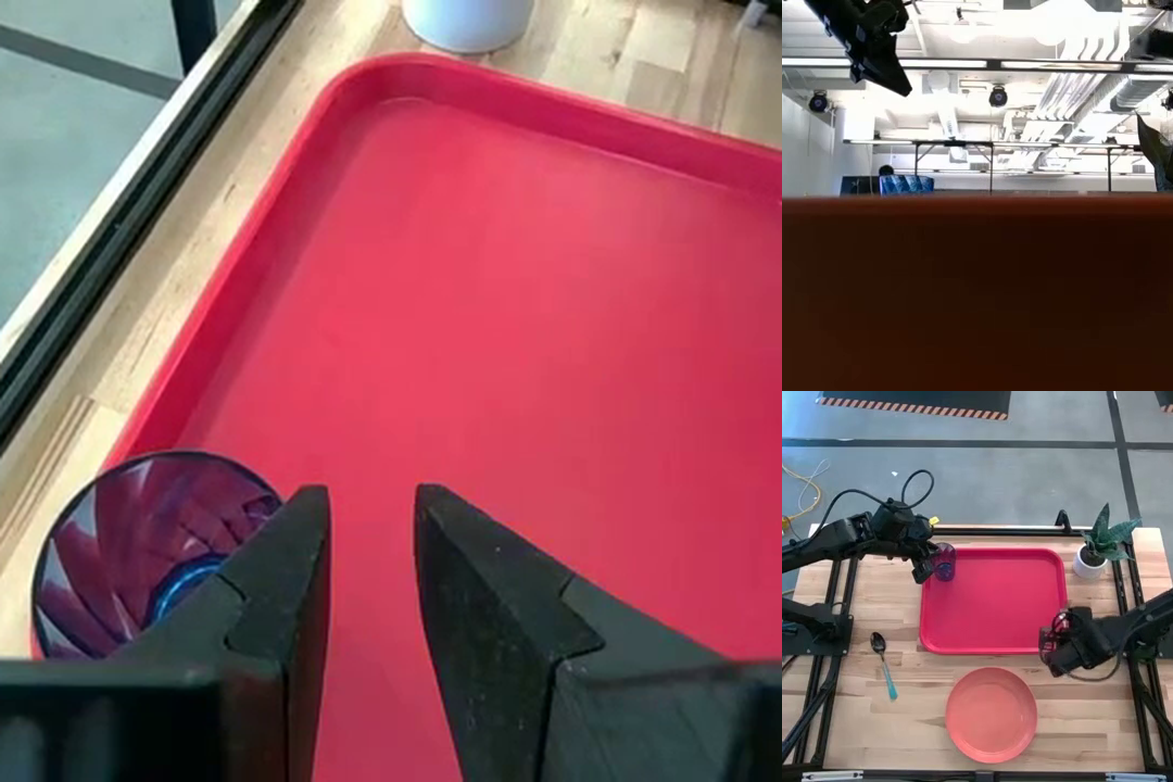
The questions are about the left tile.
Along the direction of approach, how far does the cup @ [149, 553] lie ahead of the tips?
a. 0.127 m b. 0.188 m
a. 0.127 m
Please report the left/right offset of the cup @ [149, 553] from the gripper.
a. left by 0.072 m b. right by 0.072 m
a. left by 0.072 m
